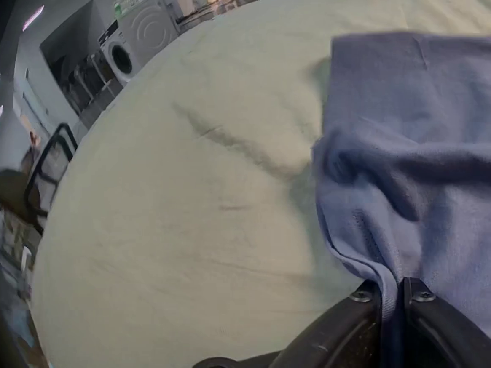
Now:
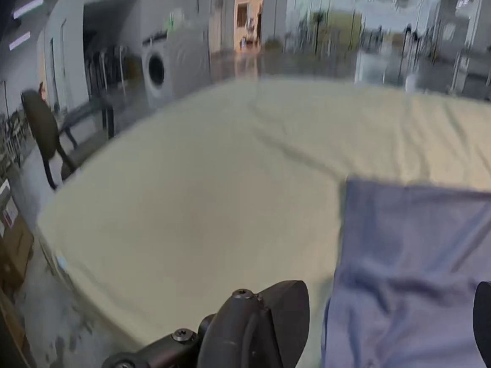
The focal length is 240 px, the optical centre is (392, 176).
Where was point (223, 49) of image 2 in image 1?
[197, 6]
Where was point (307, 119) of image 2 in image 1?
[244, 50]
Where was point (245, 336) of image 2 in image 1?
on the gripper
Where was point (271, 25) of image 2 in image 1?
out of view
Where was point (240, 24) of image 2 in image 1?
out of view
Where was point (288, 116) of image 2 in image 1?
[221, 54]
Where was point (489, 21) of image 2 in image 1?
out of view
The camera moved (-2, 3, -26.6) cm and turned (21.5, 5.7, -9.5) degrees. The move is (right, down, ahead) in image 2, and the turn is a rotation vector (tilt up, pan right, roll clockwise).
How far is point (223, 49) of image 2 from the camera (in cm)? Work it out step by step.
Match in image 1: (197, 6)
Lens distortion: too large to triangulate
Depth ≈ 534.1 cm
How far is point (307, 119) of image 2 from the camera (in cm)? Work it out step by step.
Match in image 1: (244, 50)
Lens distortion: too large to triangulate
Depth ≈ 62.5 cm
